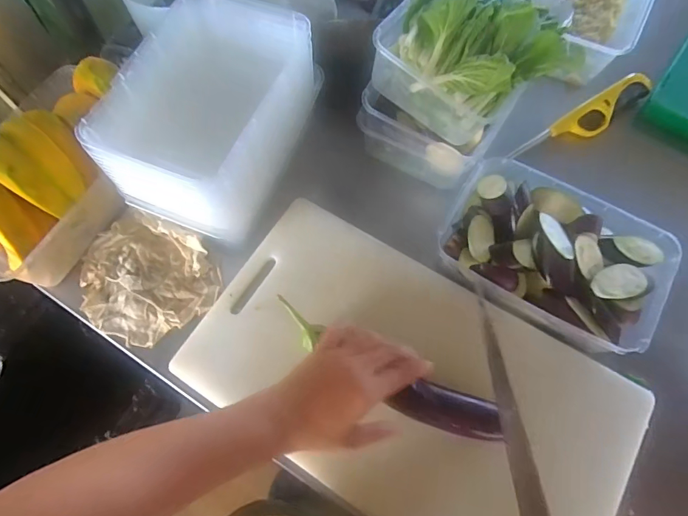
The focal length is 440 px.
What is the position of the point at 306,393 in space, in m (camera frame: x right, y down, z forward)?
(-0.031, 0.113, 0.365)

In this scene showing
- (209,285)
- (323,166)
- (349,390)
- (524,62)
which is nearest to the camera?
(349,390)

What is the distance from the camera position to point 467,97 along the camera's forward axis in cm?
44.9

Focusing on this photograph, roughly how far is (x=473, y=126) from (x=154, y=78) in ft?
1.09

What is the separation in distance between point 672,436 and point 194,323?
56.4cm

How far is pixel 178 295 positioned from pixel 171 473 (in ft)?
0.73

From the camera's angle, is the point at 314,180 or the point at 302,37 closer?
the point at 302,37

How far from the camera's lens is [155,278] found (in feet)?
1.65

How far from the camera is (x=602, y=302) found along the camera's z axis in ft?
1.47

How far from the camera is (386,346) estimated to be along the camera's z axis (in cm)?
40.0

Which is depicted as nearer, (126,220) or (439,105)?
(439,105)

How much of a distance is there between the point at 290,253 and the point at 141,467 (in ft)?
0.88

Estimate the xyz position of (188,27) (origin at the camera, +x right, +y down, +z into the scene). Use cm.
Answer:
(-16.7, -24.8, 46.9)

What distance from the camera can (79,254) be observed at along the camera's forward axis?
0.51 meters

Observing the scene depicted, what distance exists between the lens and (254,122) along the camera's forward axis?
1.319 ft

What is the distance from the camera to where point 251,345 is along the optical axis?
1.531 ft

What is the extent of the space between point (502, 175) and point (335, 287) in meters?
0.23

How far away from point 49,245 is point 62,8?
368 millimetres

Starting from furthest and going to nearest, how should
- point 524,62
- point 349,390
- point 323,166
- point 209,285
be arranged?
point 323,166 > point 209,285 > point 524,62 > point 349,390

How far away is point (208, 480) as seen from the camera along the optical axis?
328 mm

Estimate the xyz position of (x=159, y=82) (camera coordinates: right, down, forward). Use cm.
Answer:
(-19.3, -18.3, 45.4)

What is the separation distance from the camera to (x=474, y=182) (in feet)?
1.69

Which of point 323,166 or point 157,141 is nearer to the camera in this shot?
point 157,141
